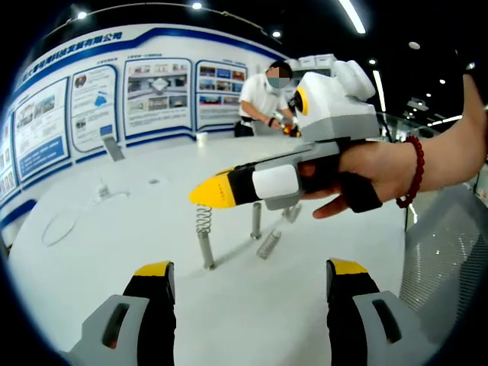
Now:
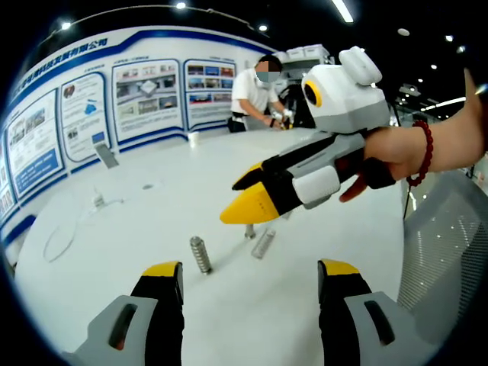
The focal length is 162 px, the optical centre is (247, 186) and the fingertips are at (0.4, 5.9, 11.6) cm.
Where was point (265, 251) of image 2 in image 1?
[270, 252]
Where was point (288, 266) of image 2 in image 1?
[293, 268]
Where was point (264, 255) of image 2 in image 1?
[269, 256]
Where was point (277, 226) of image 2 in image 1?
[282, 229]
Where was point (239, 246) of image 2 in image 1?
[244, 245]
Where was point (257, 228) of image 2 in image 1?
[263, 229]
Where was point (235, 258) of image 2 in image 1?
[239, 256]
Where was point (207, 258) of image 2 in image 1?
[211, 253]
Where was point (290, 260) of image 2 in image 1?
[295, 262]
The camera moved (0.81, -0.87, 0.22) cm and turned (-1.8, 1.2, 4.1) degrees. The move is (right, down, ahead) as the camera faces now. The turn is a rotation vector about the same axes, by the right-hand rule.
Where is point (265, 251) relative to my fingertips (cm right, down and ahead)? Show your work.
Match in image 1: (270, 252)
Lens distortion: small
With the camera's turn undone = (270, 252) rotated by (1.8, -1.2, -4.1) degrees = (271, 244)
Disparity in y = 244 - 251 = -7 px, too small to triangulate
Estimated depth: about 21.0 cm
Right of the camera: about 2.5 cm
Down from the camera: about 9.0 cm
Offset = (right, down, depth) - fingertips = (2.5, 9.0, 21.0) - (0.4, 5.9, 11.6) = (2.1, 3.1, 9.4) cm
Between the fingers? no
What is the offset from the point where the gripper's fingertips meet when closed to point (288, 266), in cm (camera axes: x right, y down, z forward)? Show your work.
Match in image 1: (293, 268)
Lens distortion: too large to triangulate
Estimated depth: about 18.4 cm
Right of the camera: about 5.2 cm
Down from the camera: about 10.2 cm
Offset = (right, down, depth) - fingertips = (5.2, 10.2, 18.4) - (0.4, 5.9, 11.6) = (4.8, 4.3, 6.8) cm
Between the fingers? no
